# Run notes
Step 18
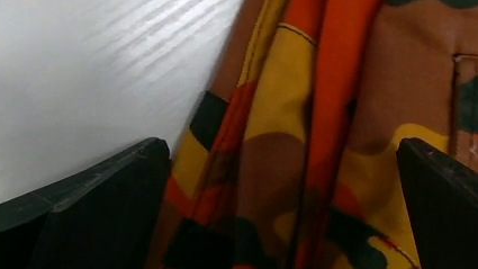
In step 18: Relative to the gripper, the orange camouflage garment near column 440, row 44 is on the right.
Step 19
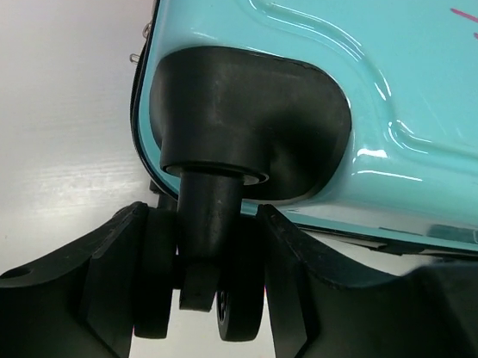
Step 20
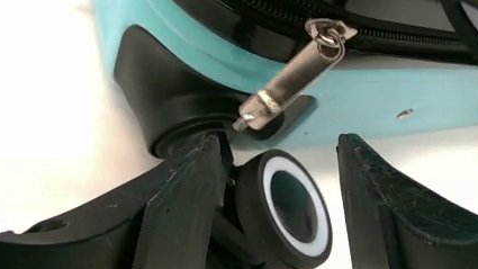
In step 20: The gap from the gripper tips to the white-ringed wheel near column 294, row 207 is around 4.3 cm.
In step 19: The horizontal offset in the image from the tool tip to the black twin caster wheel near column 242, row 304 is 1.5 cm to the right.
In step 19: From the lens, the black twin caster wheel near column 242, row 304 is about 12.3 cm away.
